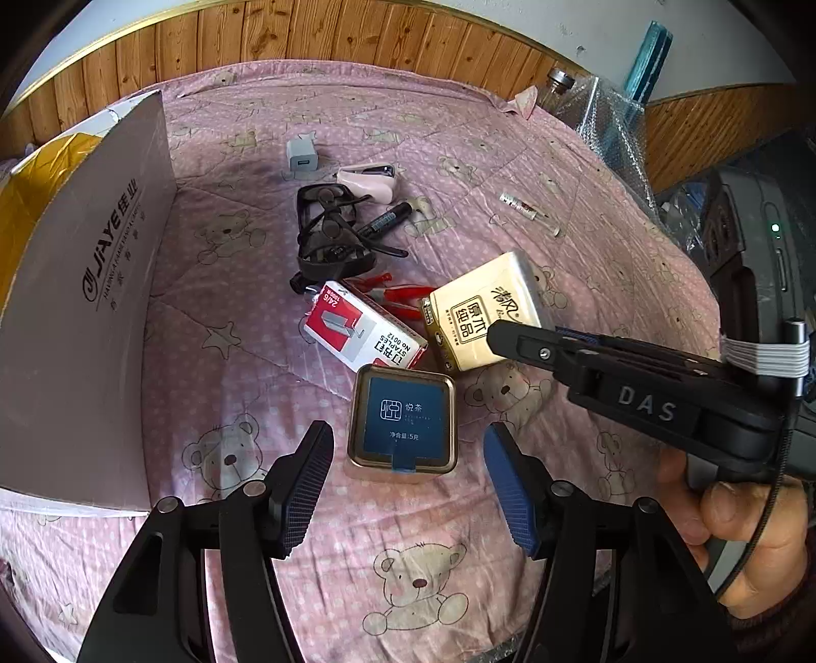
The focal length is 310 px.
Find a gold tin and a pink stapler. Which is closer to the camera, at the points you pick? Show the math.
Gold tin: pixel (363, 463), depth ≈ 12.0 cm
Pink stapler: pixel (375, 180), depth ≈ 26.1 cm
Depths: 12.0 < 26.1
Closer: gold tin
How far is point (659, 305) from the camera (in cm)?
33.3
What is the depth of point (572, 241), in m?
0.33
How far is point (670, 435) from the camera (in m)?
0.06
